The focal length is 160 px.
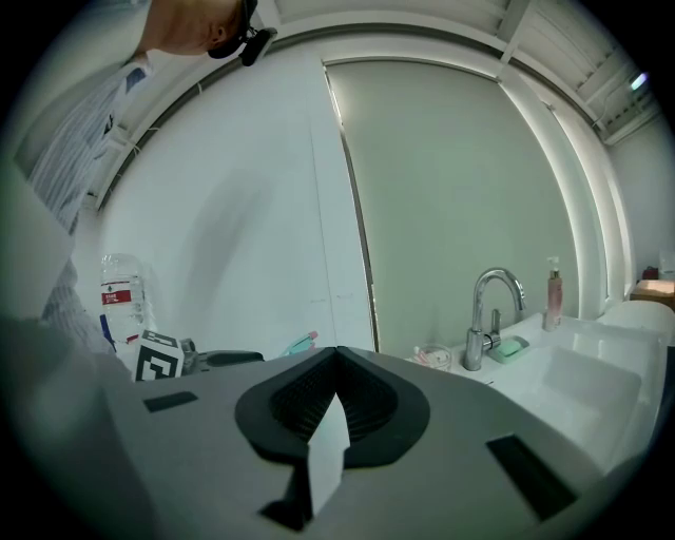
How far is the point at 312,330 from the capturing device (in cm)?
40.8

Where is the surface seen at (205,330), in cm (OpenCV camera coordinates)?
(-49.0, 22.6, 46.7)

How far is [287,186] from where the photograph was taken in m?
0.43

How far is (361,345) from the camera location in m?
0.39

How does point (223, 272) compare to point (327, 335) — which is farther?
point (223, 272)

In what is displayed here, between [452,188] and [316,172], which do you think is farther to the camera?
[452,188]

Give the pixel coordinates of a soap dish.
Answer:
(507,348)

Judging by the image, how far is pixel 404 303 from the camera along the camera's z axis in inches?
21.66

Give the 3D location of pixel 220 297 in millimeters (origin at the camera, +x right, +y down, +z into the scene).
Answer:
(-389, 94, 458)

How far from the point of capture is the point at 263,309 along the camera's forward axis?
1.419 ft

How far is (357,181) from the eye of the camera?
0.59m

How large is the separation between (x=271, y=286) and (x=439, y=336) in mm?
618

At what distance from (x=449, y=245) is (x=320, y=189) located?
513 mm

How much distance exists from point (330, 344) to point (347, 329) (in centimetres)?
6.2

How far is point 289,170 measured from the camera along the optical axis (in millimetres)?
437

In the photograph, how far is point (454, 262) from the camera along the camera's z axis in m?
0.53

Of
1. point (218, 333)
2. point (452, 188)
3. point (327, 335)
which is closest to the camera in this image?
point (327, 335)

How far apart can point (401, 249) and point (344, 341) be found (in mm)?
378
